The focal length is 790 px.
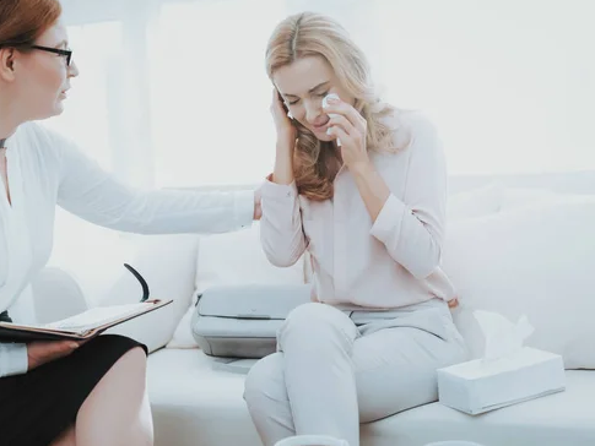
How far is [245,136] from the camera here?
2.82 metres

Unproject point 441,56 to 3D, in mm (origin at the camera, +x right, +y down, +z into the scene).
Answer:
(460, -533, 2540)

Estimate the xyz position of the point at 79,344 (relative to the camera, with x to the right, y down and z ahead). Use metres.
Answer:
(-0.40, 0.23, 1.45)

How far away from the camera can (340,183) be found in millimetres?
1817

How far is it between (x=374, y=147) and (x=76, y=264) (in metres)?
1.24

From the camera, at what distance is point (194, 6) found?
2851mm

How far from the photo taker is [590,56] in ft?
7.86

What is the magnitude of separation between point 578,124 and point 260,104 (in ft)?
3.48

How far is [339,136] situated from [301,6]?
3.62 ft

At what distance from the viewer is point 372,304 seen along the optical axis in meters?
1.74

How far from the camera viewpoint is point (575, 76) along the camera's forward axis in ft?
7.90

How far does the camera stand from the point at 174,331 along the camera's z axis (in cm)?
228

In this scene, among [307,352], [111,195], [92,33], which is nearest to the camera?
[307,352]

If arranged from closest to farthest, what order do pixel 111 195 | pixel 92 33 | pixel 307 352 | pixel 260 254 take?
pixel 307 352 < pixel 111 195 < pixel 260 254 < pixel 92 33

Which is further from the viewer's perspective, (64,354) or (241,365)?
(241,365)

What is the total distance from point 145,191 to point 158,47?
3.46 feet

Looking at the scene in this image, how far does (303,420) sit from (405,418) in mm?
277

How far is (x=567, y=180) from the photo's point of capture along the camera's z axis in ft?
7.77

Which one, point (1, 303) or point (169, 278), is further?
point (169, 278)

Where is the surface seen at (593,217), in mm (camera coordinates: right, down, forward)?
(707, -13, 1909)

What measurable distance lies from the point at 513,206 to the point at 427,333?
604 mm

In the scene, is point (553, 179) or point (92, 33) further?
point (92, 33)

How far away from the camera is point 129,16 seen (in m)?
2.94
